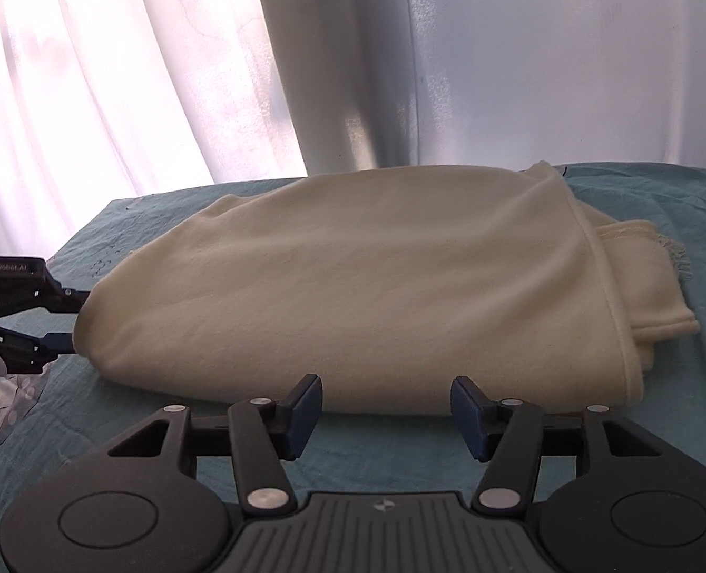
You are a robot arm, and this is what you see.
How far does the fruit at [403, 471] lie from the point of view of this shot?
Not in the image.
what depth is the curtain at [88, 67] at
Approx. 19.5 inches.
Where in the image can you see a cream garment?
[356, 288]
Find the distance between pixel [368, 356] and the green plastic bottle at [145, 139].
No green plastic bottle in this image.
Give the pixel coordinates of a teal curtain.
No teal curtain in view.
